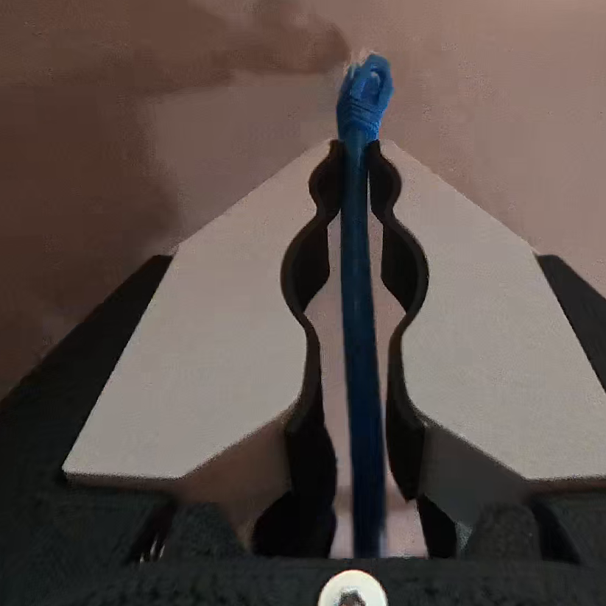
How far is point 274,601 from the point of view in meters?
0.057

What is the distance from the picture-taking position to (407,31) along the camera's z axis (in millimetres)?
191

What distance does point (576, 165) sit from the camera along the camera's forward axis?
260mm

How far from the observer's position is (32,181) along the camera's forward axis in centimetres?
12.9

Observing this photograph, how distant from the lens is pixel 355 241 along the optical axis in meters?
0.131

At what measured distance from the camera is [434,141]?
0.202 m

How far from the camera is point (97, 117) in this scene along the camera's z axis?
0.135m

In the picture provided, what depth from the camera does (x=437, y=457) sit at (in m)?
0.073
